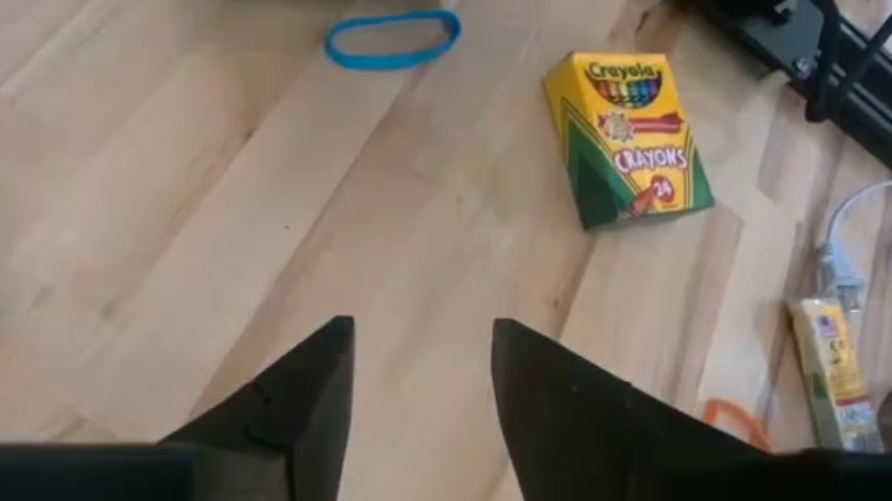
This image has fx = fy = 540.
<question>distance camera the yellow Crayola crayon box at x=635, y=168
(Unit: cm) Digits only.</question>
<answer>28.8</answer>
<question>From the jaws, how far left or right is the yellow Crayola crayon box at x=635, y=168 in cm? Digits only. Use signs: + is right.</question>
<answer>+12.6</answer>
